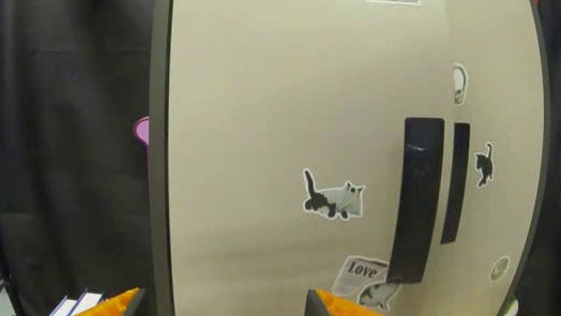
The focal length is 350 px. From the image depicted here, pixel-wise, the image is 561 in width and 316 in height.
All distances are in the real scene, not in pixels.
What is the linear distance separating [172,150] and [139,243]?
0.476m

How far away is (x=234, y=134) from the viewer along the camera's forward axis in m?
0.285

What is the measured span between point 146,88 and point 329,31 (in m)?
0.449

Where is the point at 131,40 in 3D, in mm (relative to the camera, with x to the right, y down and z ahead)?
(-286, -263, 585)

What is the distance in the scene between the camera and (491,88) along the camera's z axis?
352mm

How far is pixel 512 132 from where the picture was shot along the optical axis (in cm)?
36.5

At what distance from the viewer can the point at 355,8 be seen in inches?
10.90

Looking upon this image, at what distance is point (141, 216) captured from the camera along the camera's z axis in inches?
25.67

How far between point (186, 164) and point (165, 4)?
168 millimetres

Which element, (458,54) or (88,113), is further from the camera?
(88,113)

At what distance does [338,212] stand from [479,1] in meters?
0.344

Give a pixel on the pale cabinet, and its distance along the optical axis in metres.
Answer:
[298,129], 0.287 metres

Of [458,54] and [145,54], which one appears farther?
[145,54]

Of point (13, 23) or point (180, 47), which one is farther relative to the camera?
point (13, 23)

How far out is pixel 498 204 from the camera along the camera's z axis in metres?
0.374

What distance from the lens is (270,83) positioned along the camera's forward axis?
0.281 meters

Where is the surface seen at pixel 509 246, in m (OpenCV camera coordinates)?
(0.329, 0.143, 0.392)

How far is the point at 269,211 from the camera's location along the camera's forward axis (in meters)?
0.295
